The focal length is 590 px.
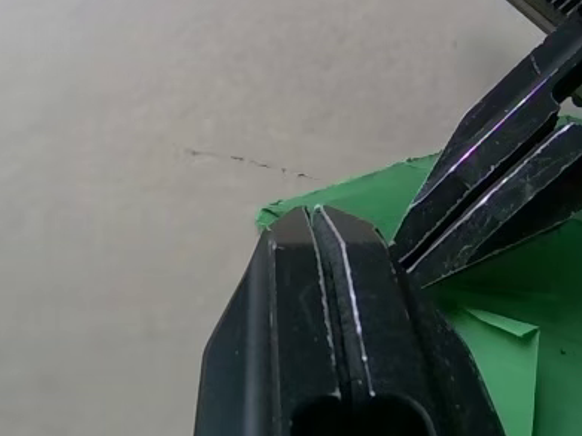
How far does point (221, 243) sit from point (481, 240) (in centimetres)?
6.0

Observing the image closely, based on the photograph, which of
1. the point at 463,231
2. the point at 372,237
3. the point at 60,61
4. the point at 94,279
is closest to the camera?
the point at 372,237

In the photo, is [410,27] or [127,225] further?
[410,27]

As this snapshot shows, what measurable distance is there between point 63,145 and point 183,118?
0.032 meters

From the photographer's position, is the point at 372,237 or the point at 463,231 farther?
the point at 463,231

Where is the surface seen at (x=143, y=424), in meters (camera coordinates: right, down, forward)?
(-0.030, 0.042, 0.119)

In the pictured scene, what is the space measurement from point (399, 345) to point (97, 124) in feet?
0.372

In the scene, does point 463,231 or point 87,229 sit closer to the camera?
point 463,231

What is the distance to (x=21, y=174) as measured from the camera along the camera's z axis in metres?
0.139

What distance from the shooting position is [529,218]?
0.113 m

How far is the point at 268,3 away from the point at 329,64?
0.097 feet

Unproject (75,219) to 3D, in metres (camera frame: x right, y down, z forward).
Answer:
(-0.051, 0.000, 0.137)

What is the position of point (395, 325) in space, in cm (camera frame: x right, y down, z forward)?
(1.1, 1.2, 6.5)

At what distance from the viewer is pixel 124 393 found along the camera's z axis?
0.396 feet

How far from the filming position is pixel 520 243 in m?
0.113

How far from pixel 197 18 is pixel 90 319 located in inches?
3.78

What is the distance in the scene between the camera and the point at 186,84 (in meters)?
0.161

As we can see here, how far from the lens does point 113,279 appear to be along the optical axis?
5.18 inches

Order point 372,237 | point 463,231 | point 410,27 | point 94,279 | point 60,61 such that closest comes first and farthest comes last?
point 372,237, point 463,231, point 94,279, point 60,61, point 410,27

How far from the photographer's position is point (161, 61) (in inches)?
6.43

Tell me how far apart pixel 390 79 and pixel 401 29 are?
2.2cm

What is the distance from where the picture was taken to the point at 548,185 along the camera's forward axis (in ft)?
0.370

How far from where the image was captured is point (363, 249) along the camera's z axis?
0.074 metres
